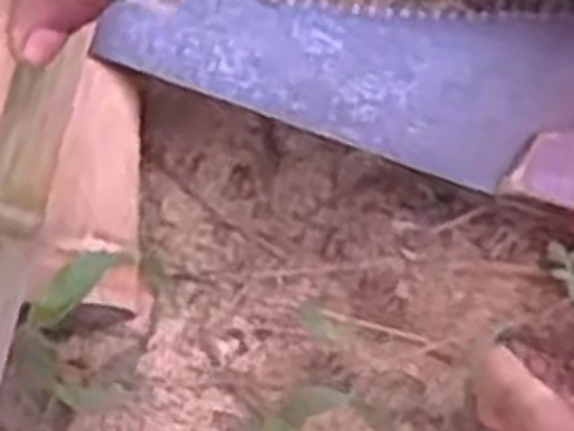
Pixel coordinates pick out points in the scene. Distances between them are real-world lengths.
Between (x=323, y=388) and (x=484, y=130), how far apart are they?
0.485ft

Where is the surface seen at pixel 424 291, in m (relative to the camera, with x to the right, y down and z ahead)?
(0.069, 0.039, 0.678)

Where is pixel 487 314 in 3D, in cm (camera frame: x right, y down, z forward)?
(10.0, 5.0, 67.5)

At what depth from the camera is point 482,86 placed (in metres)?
0.66

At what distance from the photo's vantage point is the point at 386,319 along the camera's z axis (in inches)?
26.49

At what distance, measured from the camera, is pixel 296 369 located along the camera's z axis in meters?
0.66

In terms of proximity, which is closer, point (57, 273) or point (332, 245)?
point (57, 273)

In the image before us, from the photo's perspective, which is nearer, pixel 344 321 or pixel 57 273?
pixel 57 273

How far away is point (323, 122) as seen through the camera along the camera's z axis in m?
0.65

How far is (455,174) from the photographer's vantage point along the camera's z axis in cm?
65.3

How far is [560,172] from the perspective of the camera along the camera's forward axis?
65.3 centimetres

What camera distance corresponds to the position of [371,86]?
25.84 inches

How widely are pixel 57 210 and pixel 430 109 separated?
186 millimetres

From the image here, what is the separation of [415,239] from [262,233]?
0.08 meters

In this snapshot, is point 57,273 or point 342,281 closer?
point 57,273

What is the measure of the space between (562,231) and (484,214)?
1.55 inches

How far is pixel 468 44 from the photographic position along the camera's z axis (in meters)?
0.67

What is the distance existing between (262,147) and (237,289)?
7.6 centimetres

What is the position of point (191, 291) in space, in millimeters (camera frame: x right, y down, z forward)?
(-48, 39, 679)

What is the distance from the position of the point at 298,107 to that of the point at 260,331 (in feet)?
0.37

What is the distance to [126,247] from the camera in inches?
24.85
